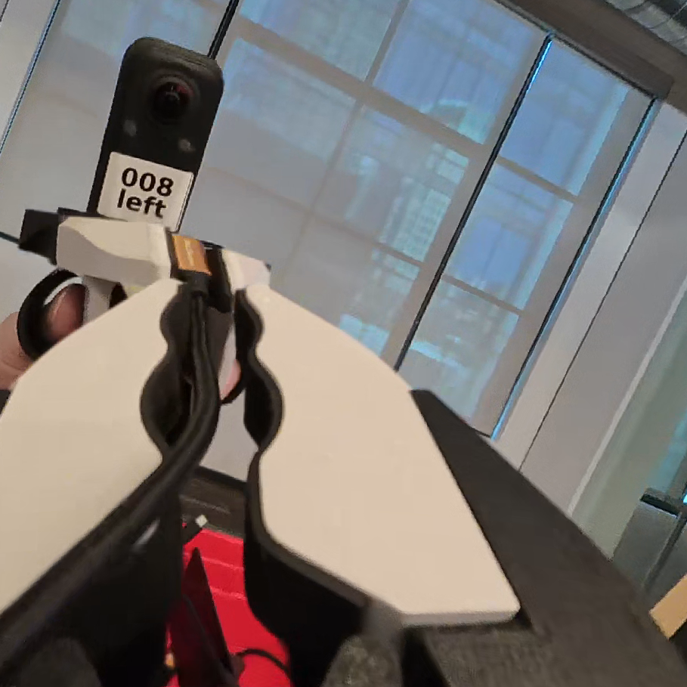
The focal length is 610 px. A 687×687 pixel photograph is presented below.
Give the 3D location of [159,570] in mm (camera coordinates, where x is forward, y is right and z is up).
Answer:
(70, -23, -27)

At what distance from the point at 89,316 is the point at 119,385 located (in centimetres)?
8.6

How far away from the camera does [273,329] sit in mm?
109

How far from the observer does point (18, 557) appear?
0.06 m

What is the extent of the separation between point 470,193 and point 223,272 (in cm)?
338.5

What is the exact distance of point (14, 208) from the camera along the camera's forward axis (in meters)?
2.54

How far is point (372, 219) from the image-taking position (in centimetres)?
321.1

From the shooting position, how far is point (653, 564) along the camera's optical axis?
13.548 ft

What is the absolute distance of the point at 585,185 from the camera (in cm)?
361.5

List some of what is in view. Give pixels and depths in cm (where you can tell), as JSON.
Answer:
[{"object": "red bin", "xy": [233, 608]}, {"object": "black cable", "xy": [203, 419]}, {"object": "matching sticker", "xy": [143, 192], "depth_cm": 26.7}]

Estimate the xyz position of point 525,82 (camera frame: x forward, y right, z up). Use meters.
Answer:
(3.356, 0.884, 1.363)

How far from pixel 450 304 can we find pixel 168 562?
11.327 ft

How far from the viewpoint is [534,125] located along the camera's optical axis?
11.252 feet

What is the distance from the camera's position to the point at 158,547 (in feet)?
0.23
